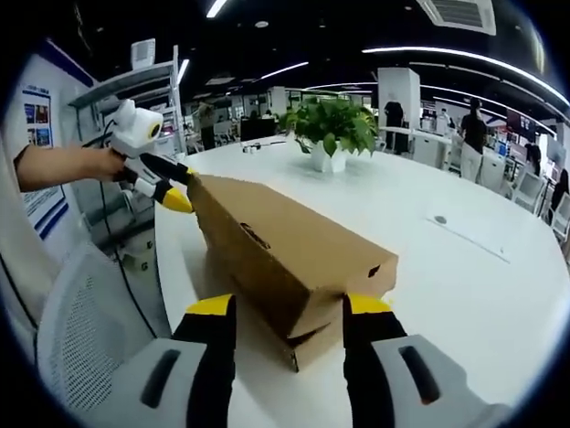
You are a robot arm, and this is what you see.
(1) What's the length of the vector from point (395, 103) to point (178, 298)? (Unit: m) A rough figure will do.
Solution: 5.49 meters
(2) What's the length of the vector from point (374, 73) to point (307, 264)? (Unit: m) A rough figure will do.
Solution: 6.53 meters
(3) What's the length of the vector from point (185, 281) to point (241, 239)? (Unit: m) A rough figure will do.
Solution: 0.23 meters
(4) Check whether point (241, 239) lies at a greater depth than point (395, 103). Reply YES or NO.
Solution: NO
